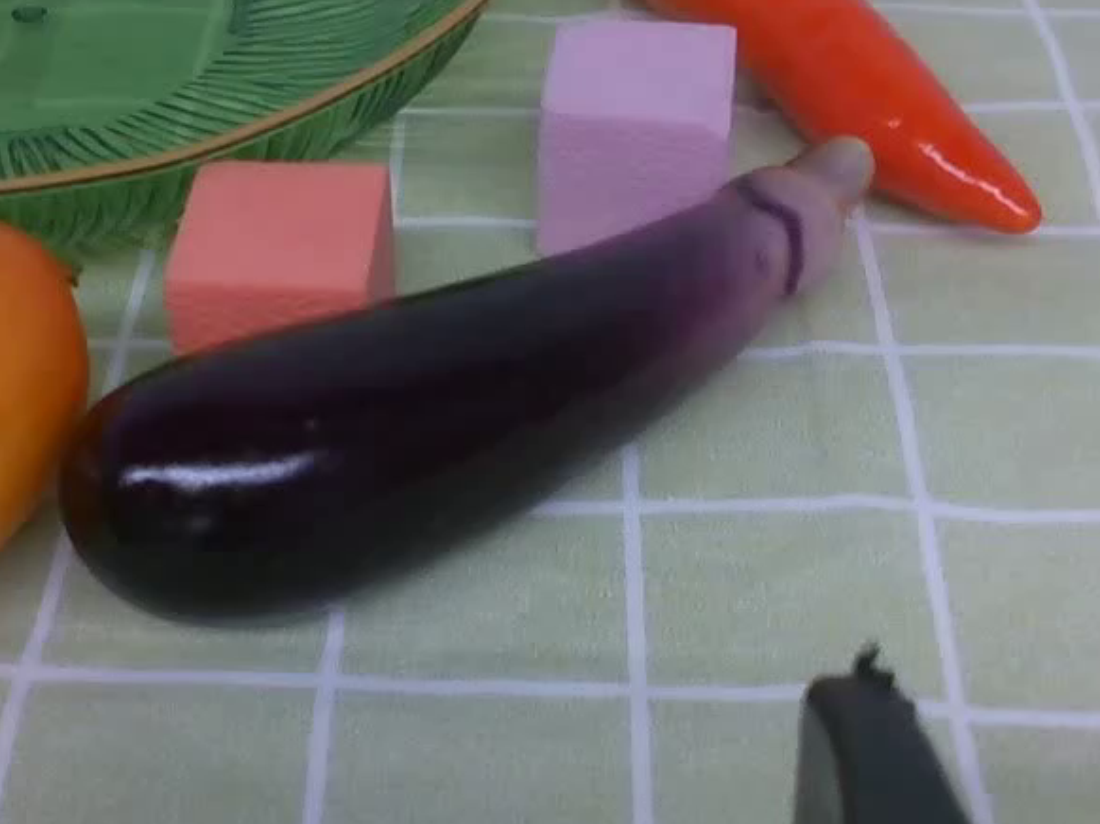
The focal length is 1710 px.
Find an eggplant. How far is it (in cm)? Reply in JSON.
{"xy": [322, 446], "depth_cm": 24.8}
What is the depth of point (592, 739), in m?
0.25
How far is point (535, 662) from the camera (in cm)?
26.4
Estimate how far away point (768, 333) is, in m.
0.31
